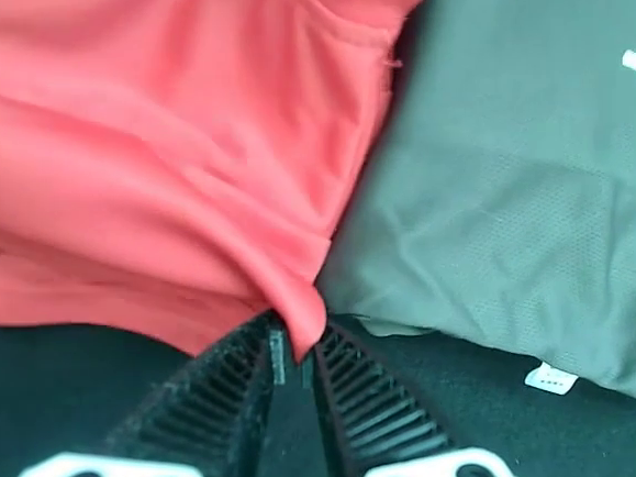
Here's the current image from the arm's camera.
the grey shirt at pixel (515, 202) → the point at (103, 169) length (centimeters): 11.0
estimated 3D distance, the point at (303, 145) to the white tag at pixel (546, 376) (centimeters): 11.5
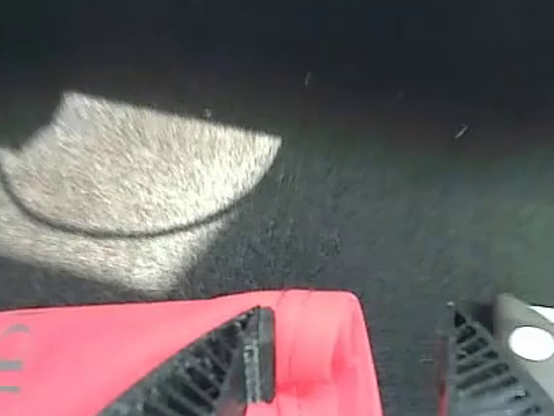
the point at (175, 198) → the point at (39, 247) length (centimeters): 4.6
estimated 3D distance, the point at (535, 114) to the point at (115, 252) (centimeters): 15.7
